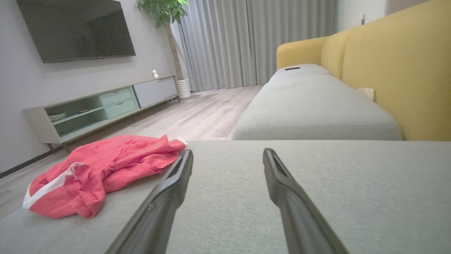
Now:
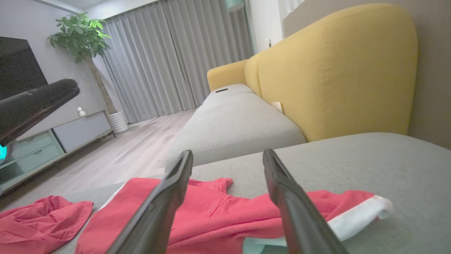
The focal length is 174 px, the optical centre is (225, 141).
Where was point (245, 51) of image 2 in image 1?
[325, 27]
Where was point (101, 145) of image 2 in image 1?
[167, 107]
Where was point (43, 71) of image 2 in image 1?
[130, 32]
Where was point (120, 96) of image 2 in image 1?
[188, 64]
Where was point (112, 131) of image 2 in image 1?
[177, 96]
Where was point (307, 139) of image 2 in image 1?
[404, 137]
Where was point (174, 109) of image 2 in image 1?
[234, 83]
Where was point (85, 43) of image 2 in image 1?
[166, 9]
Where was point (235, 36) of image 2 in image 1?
[318, 8]
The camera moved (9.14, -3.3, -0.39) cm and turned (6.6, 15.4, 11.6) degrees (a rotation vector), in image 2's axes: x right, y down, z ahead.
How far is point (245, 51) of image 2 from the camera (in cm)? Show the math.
Same point in image 1: (325, 27)
Lens distortion: small
Corrected for the turn = (325, 27) rotated by (-6.6, -15.4, -11.6) degrees = (247, 51)
Shift in x = 247 − 245 = 2 px, too small to triangulate
Estimated depth ≈ 341.1 cm
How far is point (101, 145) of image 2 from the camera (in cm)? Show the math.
Same point in image 1: (167, 107)
Lens distortion: small
Corrected for the turn = (167, 107) rotated by (-6.6, -15.4, -11.6) degrees = (105, 143)
Shift in x = 105 − 101 = 4 px, too small to triangulate
Estimated depth ≈ 265.7 cm
